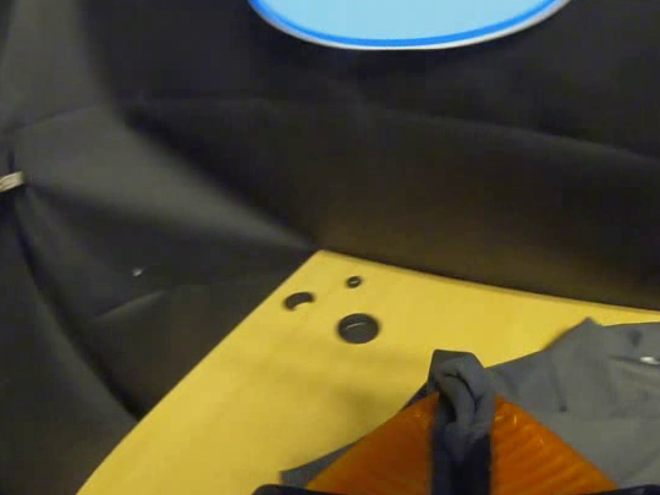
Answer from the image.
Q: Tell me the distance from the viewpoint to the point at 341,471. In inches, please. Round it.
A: 4
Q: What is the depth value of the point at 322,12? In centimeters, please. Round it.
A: 27
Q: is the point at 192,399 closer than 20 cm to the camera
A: no
